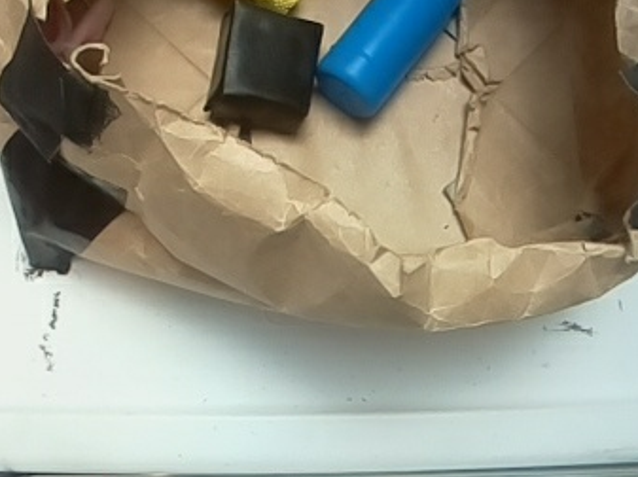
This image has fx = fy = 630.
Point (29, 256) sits 29cm from the camera.
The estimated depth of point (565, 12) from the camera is 33cm.
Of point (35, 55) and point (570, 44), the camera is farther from point (570, 44).
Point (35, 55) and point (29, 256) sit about 14cm from each other.
